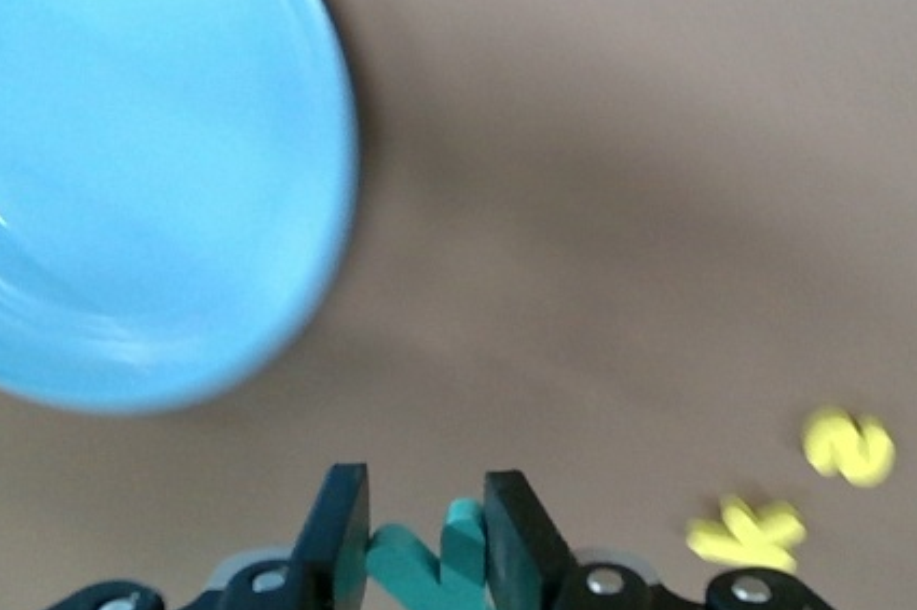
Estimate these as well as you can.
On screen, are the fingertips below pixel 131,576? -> No.
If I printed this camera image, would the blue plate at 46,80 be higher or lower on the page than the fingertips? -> In the camera image, the blue plate at 46,80 appears higher than the fingertips.
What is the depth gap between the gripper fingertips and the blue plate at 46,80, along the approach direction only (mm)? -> Roughly 115 mm ahead of the tips.
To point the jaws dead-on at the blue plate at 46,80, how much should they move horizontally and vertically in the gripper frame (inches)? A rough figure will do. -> It's 5 in to the left and 4 in up in the gripper's frame.
